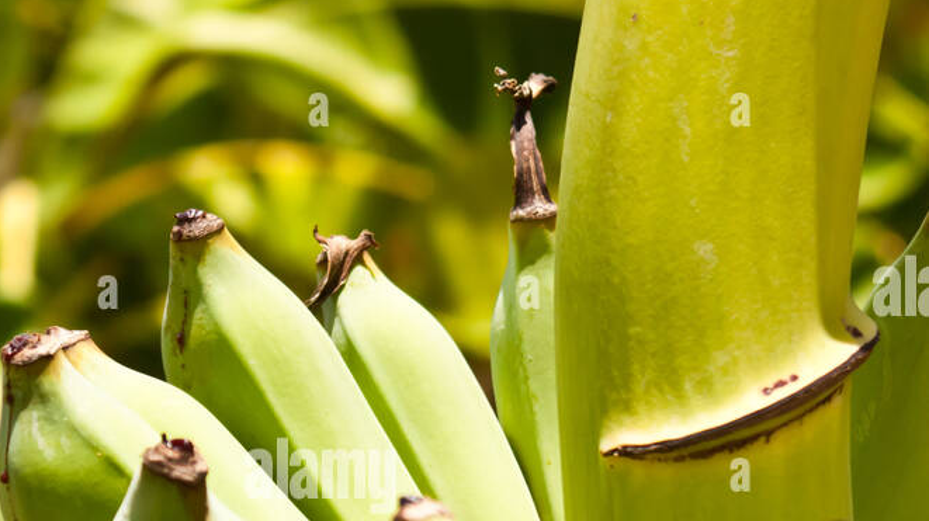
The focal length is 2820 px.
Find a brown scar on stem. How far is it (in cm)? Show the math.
Position in the image: (748, 421)
Edges: (602, 458), (877, 343)
Size in the image = sqrt((877 - 602)^2 + (458 - 343)^2) = 298 px
Real size: about 5.7 cm
Distance from the camera = focal length * real size / size in the image = 2820 * 5.7 / 298 = 53.9 cm
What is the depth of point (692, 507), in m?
0.545
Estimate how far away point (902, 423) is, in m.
0.609
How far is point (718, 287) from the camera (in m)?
0.526
